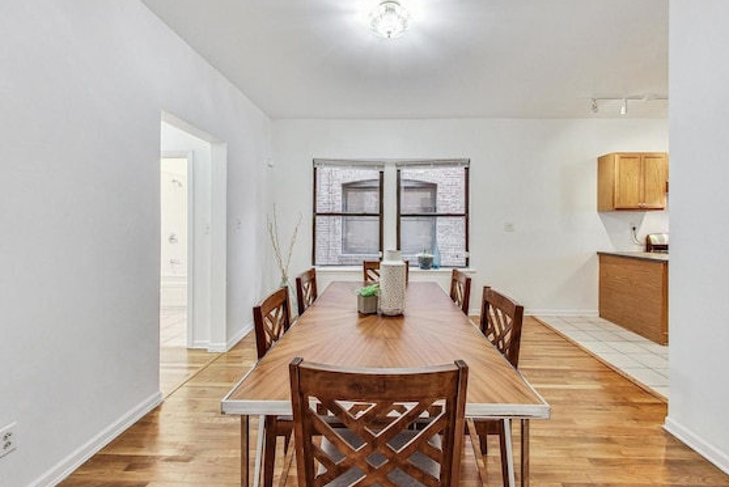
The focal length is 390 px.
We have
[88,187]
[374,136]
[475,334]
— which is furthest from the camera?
[374,136]

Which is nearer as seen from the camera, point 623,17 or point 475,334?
point 475,334

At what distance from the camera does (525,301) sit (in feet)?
16.6

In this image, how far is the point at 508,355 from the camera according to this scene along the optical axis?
160 centimetres

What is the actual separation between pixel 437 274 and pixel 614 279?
6.86 ft

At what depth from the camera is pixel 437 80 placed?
3.55 meters

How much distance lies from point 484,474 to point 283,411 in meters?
1.22

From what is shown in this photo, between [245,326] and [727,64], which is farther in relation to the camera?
[245,326]

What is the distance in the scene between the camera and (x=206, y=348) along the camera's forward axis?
12.7 feet

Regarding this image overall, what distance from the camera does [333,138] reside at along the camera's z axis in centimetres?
504

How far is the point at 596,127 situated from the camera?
4.86 metres

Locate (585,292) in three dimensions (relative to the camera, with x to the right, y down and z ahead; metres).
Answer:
(2.86, 0.63, 5.00)

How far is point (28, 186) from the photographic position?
66.5 inches

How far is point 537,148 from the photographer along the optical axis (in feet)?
16.2

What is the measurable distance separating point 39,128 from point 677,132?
3.24 m

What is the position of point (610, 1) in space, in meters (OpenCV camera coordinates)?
(1.47, -1.45, 2.26)

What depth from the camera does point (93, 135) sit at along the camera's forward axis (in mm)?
2055

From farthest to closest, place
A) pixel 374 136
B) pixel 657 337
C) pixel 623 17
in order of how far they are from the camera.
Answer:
pixel 374 136 > pixel 657 337 > pixel 623 17

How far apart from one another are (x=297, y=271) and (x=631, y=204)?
4.18 meters

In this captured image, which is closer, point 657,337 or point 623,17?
point 623,17

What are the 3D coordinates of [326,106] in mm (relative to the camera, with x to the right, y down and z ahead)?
(-430, -1573, 4472)

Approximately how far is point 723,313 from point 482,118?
3607 millimetres

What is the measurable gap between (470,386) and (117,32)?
254 cm
